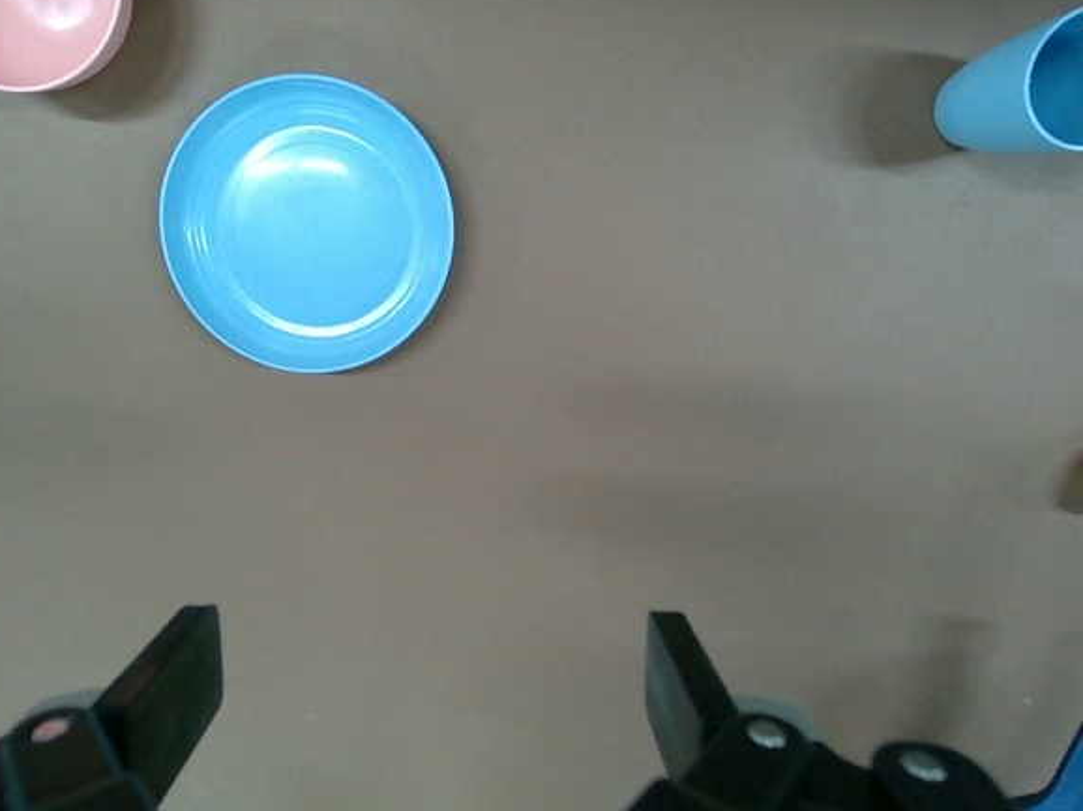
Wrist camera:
Camera-to-blue plate located at (306, 216) range? I need it in centimeters.
=> 50.5
Check whether the blue plate located at (306, 216) measures more than 10 cm from side to side. (Y/N)
=> Y
How far apart, point to point, are the blue plate located at (306, 216) and the blue cup located at (1014, 100)? I need it in centimeters.
=> 44.1
Depth of the blue cup located at (1014, 100) from the viewer? I need it in centimeters.
=> 41.1
